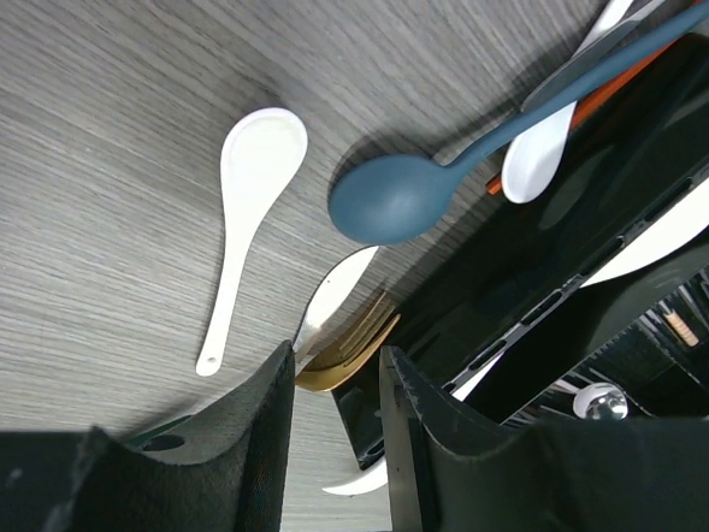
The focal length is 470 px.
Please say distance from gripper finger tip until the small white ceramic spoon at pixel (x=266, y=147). 6.5 centimeters
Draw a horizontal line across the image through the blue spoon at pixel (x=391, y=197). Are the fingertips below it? yes
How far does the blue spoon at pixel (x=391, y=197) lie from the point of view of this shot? 16.4 centimeters
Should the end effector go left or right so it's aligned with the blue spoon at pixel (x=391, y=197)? right
